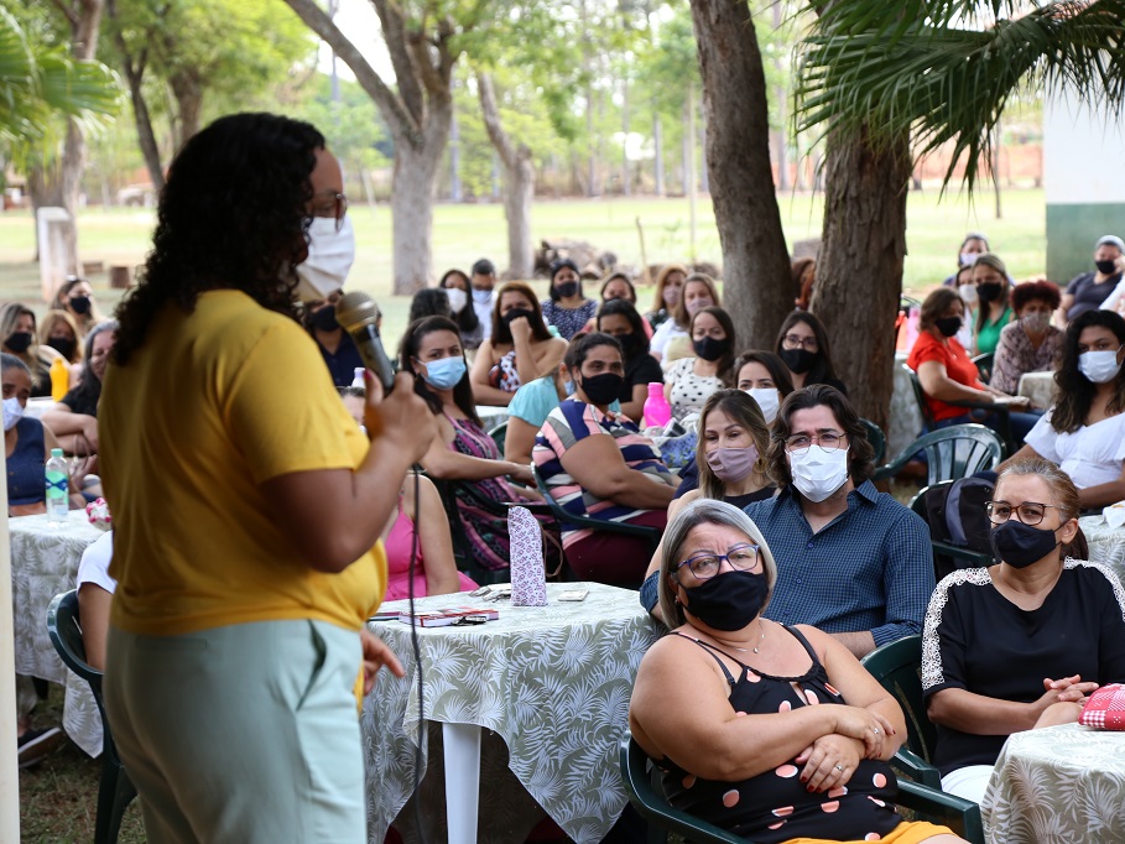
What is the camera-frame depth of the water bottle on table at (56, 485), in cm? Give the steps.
Edge pixels: (56, 447), (57, 522)
True size across the line of sight ~ 33.5 cm
Size in the image = sqrt((57 - 56)**2 + (522 - 447)**2) = 75 px
Focal length ~ 1490 px
Depth = focal length * true size / size in the image = 1490 * 33.5 / 75 = 665.5 cm
